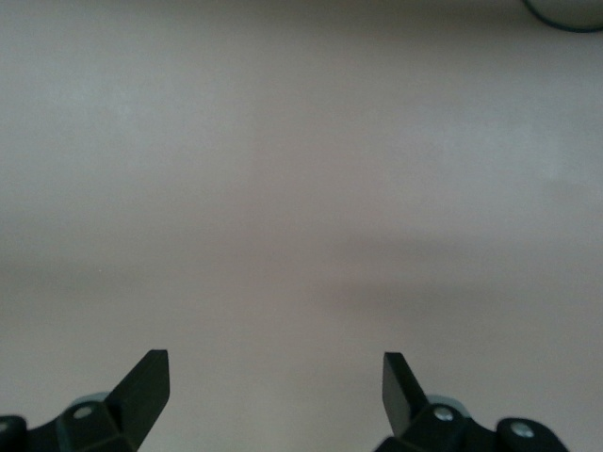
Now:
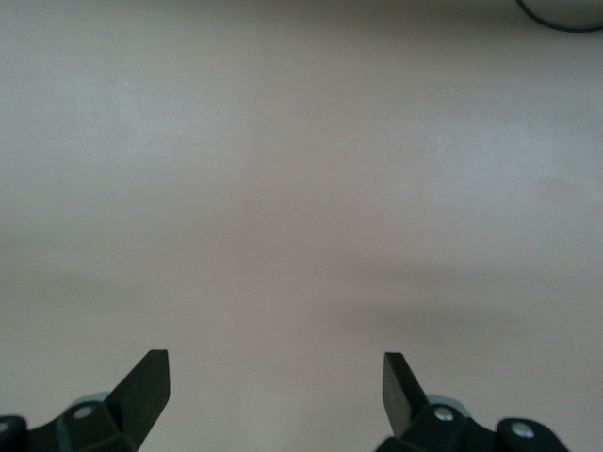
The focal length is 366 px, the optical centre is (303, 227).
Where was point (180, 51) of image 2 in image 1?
[178, 59]
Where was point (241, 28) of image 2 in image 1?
[241, 34]
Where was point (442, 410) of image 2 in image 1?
on the gripper
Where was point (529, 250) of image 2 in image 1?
[534, 251]
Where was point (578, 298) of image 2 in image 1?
[581, 297]
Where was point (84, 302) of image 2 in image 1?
[88, 317]
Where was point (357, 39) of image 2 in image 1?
[360, 42]
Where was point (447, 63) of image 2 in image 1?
[451, 66]
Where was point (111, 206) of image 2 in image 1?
[112, 220]
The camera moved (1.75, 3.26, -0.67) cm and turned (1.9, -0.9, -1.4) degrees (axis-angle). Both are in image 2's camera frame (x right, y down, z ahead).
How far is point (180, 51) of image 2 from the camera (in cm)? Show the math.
Same point in image 1: (178, 59)
Lens distortion: small
Without the rotation = (178, 59) rotated by (-1.9, 0.9, 1.4) degrees = (190, 71)
Disparity in y = 71 - 51 = 20 px
Pixels from centre = 71 - 227 = -156 px
Depth = (focal length * move down - pixels from centre * move ahead) / disparity = (366 * 3.26 - (-156) * (-0.67)) / 20 = (1193.16 - 104.52) / 20 = 1088.64 / 20 = 54.4 cm
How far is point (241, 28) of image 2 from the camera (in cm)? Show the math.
Same point in image 1: (241, 34)
Lens distortion: small
Without the rotation = (241, 34) rotated by (-1.9, 0.9, 1.4) degrees = (252, 48)
Disparity in y = 48 - 28 = 20 px
Pixels from centre = 48 - 227 = -179 px
Depth = (focal length * move down - pixels from centre * move ahead) / disparity = (366 * 3.26 - (-179) * (-0.67)) / 20 = (1193.16 - 119.93) / 20 = 1073.23 / 20 = 53.7 cm
